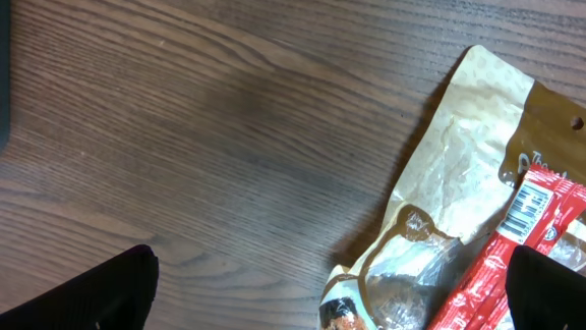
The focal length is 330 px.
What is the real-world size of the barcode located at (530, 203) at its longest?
0.032 metres

